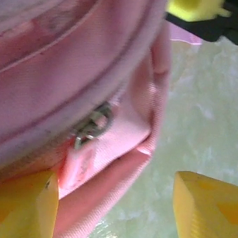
<question>In a straight line, how far is the pink fabric at (x=13, y=53) from the fingertips, in centimetres?</question>
<answer>Approx. 5.1 centimeters.</answer>
